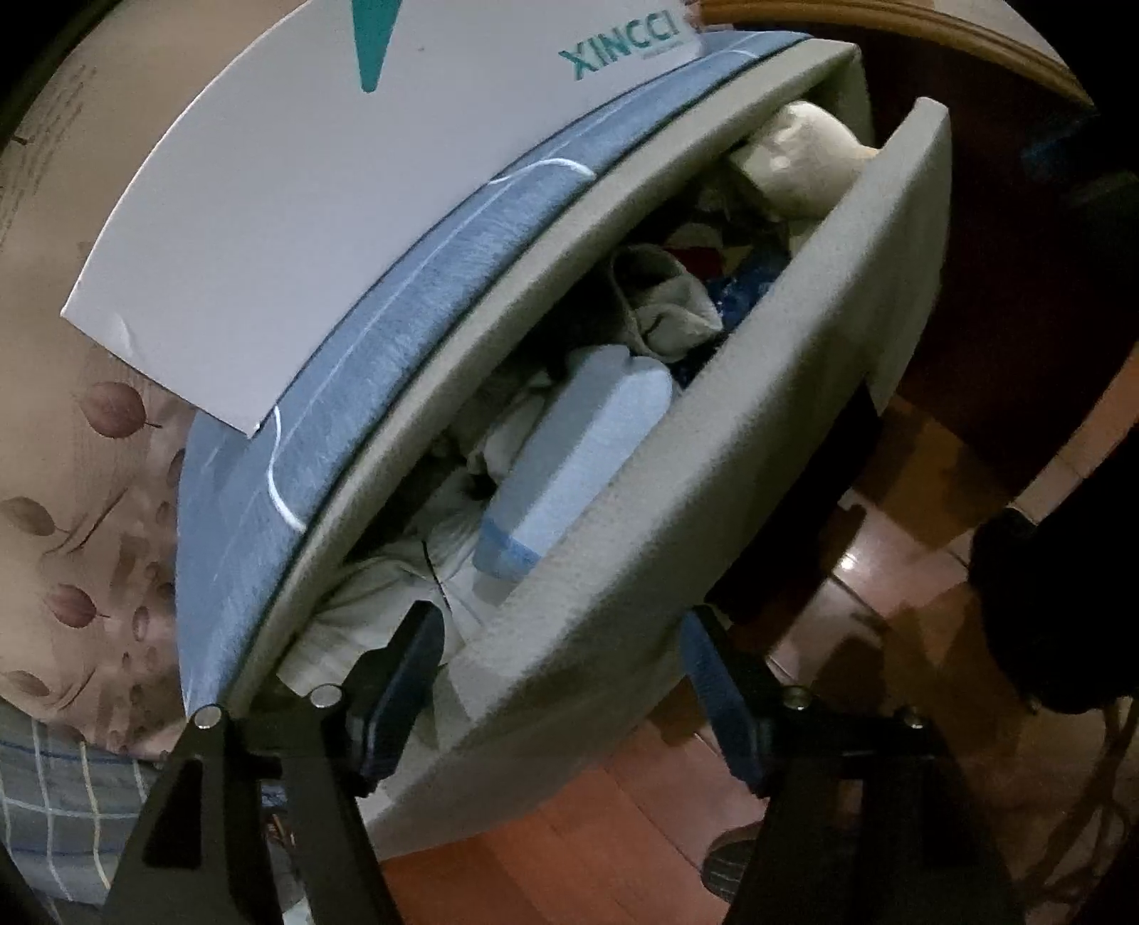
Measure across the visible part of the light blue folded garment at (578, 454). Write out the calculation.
True span: about 9.5 cm
Edges: (501, 577), (640, 357)
Apparent span = sqrt((640 - 501)^2 + (577 - 357)^2) = 260 px
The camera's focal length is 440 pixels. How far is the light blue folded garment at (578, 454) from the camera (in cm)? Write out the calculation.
Depth = focal length * true span / apparent span = 440 * 9.5 / 260 = 16.1 cm
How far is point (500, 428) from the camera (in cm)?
18.2
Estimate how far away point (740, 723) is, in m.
0.071
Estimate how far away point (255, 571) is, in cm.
10.2
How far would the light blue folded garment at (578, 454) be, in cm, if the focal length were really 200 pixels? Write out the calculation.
Depth = focal length * true span / apparent span = 200 * 9.5 / 260 = 7.3 cm
